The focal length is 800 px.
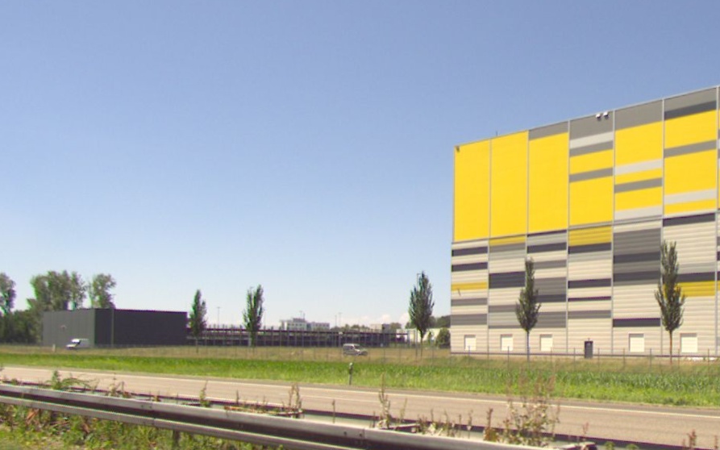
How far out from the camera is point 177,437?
11309 mm

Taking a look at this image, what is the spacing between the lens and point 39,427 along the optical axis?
42.9 ft

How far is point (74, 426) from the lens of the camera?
11.9 metres

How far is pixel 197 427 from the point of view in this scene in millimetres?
9105

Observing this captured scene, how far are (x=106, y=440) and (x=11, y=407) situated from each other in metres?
4.48

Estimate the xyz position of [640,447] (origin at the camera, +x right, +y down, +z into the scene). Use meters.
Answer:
(4.17, 3.19, 11.22)

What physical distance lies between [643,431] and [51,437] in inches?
392

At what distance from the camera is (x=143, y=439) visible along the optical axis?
1162 centimetres

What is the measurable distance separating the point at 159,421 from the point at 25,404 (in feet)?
14.4

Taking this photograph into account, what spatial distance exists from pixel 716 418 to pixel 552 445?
31.6 feet

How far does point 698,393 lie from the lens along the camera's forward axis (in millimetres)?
29211

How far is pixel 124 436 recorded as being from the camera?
11.3 m

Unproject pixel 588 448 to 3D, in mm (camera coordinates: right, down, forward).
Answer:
(3299, 3142, 11057)

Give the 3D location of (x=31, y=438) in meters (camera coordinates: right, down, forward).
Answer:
(-4.50, 2.94, 11.85)

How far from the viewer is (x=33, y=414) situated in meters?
15.2

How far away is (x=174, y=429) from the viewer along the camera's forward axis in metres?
9.47

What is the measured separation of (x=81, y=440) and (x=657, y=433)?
9.45 m
